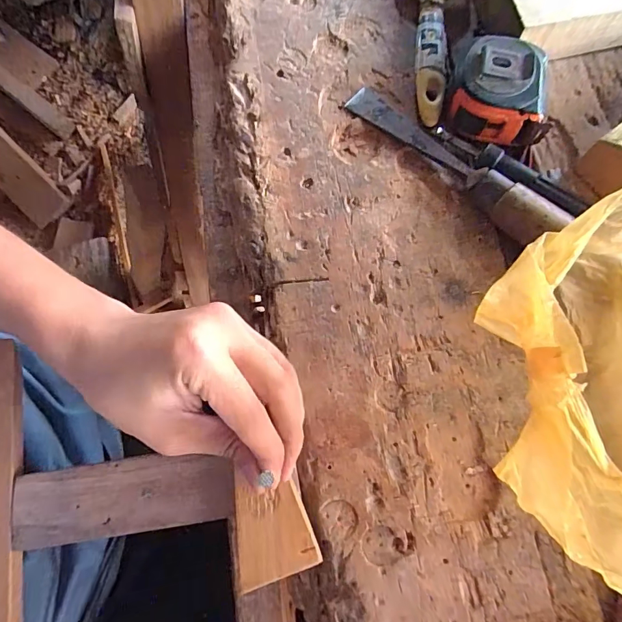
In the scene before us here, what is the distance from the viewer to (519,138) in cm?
29.4

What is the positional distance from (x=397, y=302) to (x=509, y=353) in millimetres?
77

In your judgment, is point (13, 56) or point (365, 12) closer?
point (365, 12)

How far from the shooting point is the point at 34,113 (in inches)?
42.13

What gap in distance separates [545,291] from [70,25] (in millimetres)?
1432

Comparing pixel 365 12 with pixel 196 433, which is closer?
pixel 196 433

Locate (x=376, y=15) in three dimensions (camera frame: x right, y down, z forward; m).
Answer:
(0.052, -0.233, 0.333)

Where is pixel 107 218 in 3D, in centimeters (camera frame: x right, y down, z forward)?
(-50.1, -22.6, 103.7)

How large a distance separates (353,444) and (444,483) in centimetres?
5.8

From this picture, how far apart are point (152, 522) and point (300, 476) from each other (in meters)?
0.085

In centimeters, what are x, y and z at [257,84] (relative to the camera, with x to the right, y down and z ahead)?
(-4.0, -16.7, 31.2)

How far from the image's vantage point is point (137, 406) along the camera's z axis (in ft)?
0.645

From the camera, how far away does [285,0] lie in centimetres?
33.4

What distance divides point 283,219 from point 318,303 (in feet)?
0.208

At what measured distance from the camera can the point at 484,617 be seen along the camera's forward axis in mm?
230

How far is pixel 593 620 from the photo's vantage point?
23.2 centimetres

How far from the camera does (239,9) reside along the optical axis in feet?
1.086

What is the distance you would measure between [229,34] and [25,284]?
237 mm

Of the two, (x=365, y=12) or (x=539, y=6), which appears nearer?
(x=539, y=6)

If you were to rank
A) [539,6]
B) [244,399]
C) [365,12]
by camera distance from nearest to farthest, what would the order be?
[244,399], [539,6], [365,12]

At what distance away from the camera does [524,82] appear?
0.273m

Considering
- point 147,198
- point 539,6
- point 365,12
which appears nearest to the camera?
point 539,6

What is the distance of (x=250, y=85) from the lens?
0.312m
